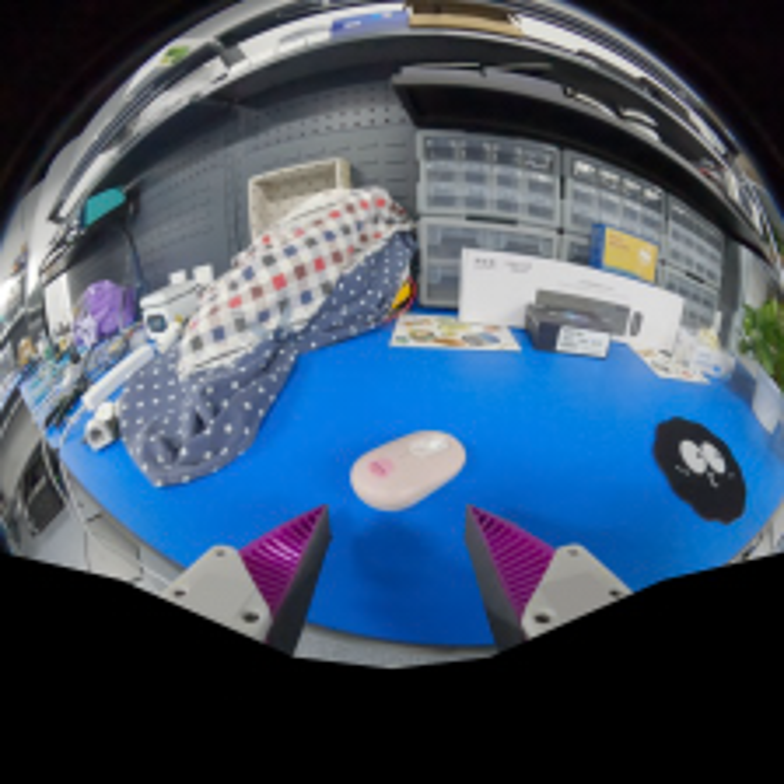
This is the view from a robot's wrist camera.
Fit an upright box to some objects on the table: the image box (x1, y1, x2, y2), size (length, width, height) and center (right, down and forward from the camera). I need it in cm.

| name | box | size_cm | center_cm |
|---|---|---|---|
| pink computer mouse | [350, 430, 466, 511] | [9.5, 5.0, 3.0] | [1.5, 6.6, 24.3] |

